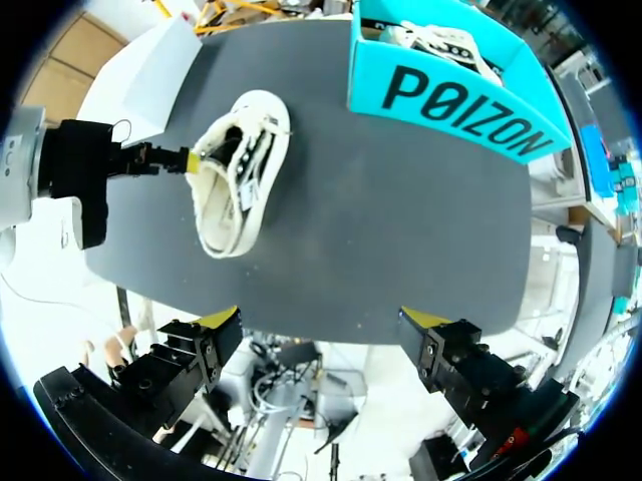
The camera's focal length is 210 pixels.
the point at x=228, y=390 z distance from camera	77 cm.
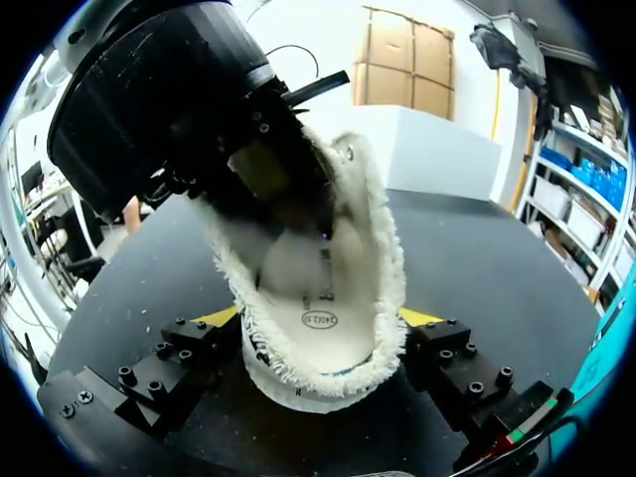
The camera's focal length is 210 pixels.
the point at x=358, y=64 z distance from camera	102 cm.
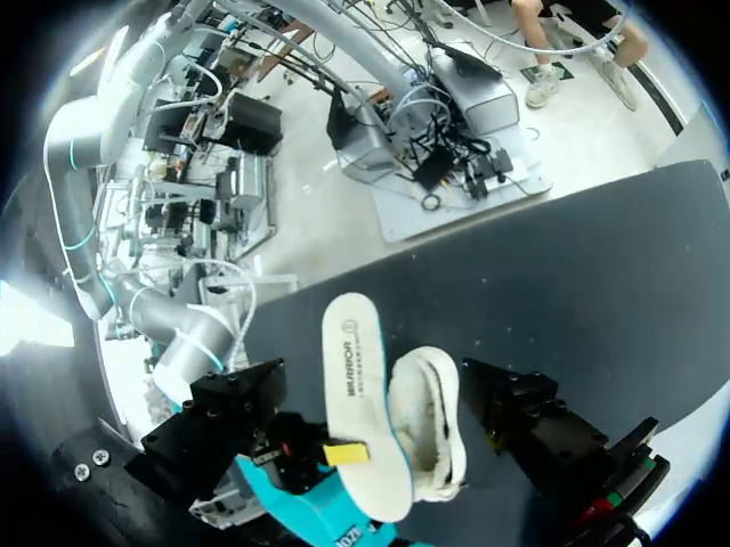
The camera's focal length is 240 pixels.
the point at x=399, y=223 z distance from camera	108 cm.
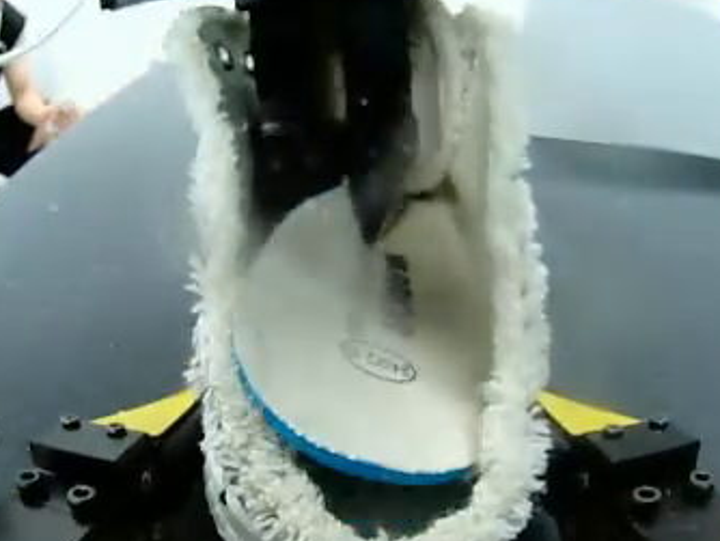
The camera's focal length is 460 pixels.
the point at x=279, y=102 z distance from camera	12 cm.
